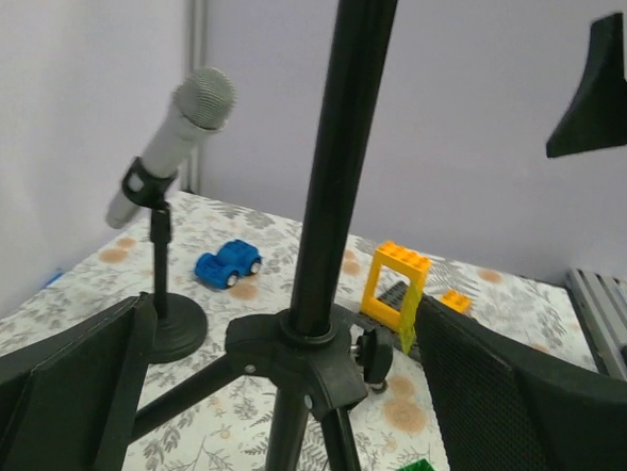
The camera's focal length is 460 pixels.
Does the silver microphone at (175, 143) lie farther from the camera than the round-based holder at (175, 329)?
no
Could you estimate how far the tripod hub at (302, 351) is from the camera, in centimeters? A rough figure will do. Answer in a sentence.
The tripod hub at (302, 351) is at a depth of 20 cm.
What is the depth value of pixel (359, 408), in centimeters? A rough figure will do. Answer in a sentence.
Measured from the camera, pixel (359, 408) is 48 cm away.
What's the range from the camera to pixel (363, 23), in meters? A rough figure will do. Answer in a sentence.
From the lens, pixel (363, 23) is about 0.14 m away.
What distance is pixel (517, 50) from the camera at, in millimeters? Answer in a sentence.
Seen from the camera, pixel (517, 50) lies at a depth of 712 mm.
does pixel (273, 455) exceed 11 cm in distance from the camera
yes
